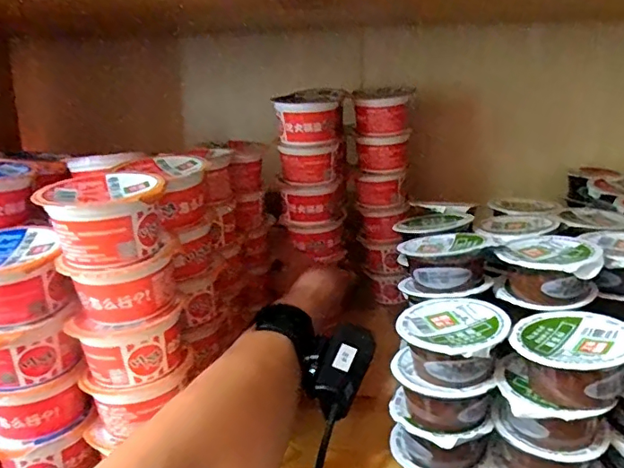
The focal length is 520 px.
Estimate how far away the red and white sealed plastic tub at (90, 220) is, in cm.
33.1
